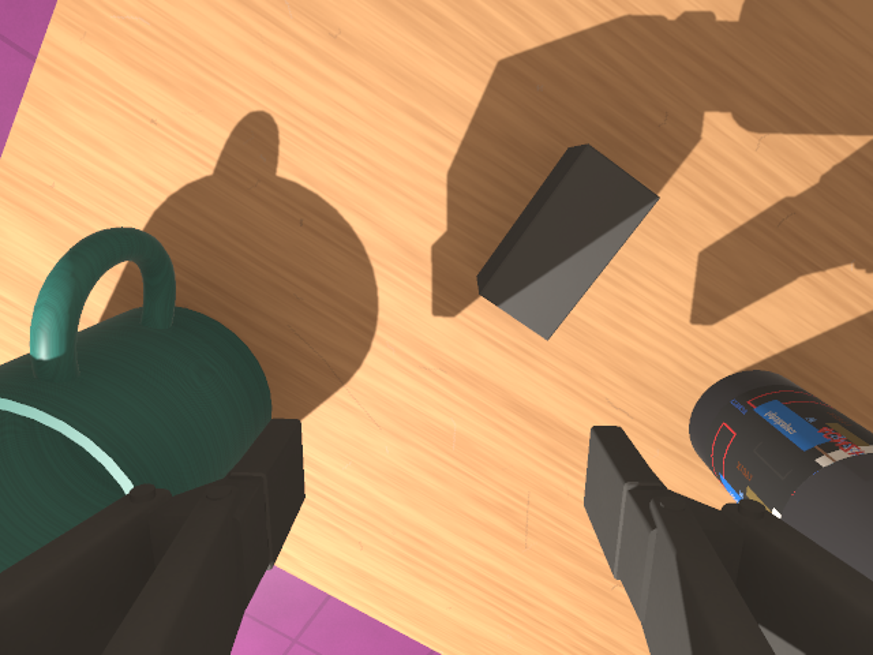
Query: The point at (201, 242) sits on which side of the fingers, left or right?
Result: Left
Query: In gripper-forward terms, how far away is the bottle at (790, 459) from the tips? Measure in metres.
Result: 0.014 m
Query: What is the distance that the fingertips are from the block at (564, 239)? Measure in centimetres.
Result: 7.6 cm
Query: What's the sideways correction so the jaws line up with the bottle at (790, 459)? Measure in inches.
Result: Right 4.0 in
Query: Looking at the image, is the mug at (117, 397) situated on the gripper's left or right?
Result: Left
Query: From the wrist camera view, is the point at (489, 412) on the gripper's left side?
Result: Nope
